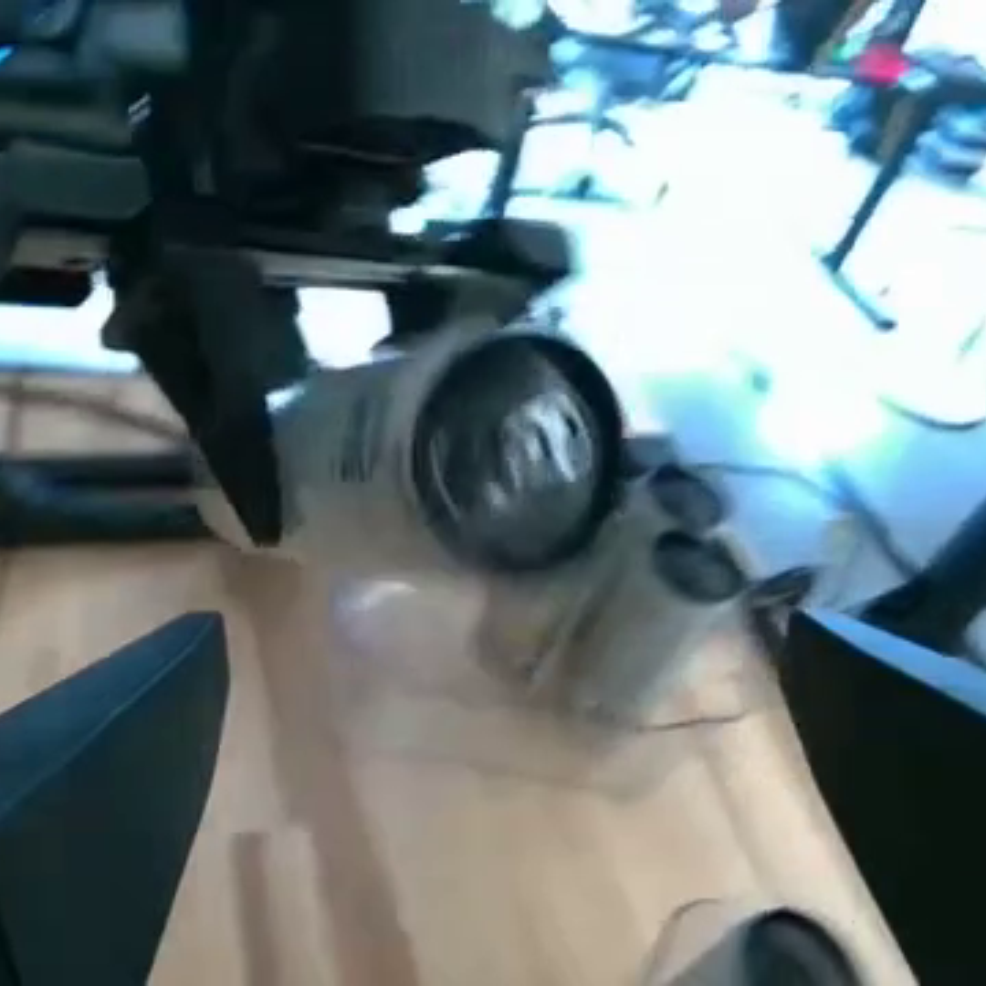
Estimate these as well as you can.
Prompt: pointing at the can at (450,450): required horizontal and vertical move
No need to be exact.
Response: left by 8 millimetres, then up by 1 millimetre

